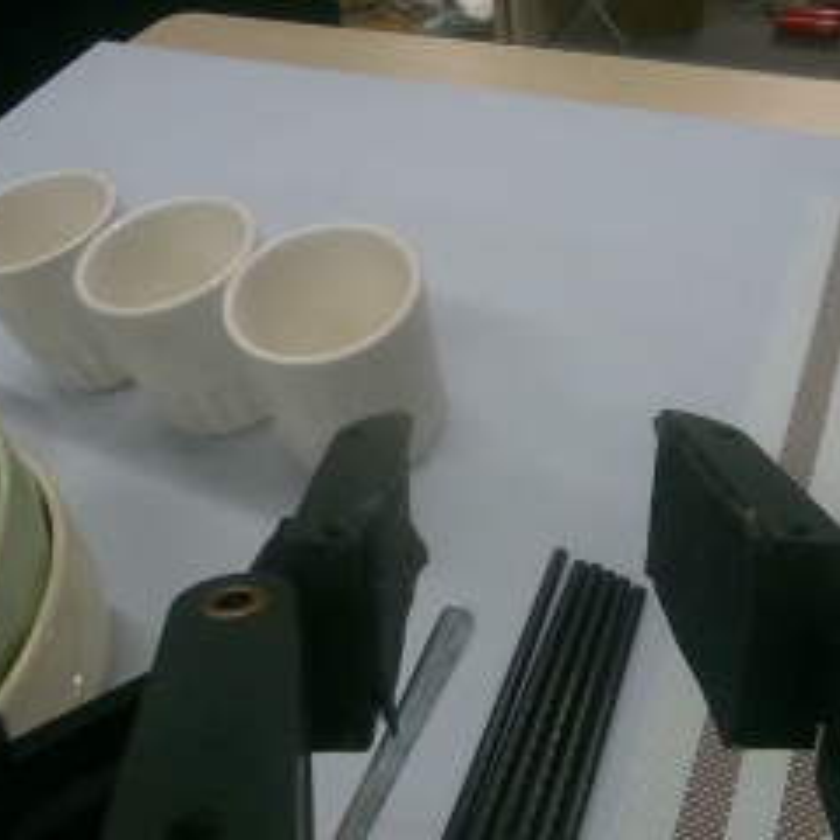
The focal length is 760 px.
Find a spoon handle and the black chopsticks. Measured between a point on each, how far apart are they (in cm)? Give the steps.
Spoon handle: at (414, 712), depth ≈ 21.6 cm
Black chopsticks: at (558, 701), depth ≈ 21.1 cm
Offset across the image ≈ 4.0 cm
Depth offset = 21.6 − 21.1 = 0.5 cm
Total distance = √(offset across the image² + depth offset²) = √(4.0² + 0.5²) = 4.0 cm
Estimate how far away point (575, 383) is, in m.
0.29
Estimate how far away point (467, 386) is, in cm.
29.2
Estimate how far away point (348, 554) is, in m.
0.07
